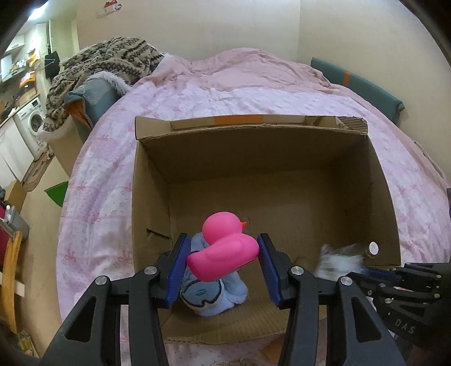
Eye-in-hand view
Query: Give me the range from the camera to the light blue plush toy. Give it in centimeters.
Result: 13.8 centimetres.
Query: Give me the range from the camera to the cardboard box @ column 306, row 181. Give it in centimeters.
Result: 25.0 centimetres.
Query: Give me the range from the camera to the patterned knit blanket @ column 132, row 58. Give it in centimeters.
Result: 50.9 centimetres.
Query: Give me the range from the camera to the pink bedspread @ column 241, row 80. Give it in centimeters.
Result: 86.2 centimetres.
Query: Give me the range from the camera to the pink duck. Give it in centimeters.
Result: 9.6 centimetres.
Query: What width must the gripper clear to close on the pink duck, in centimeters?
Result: 4.0 centimetres.
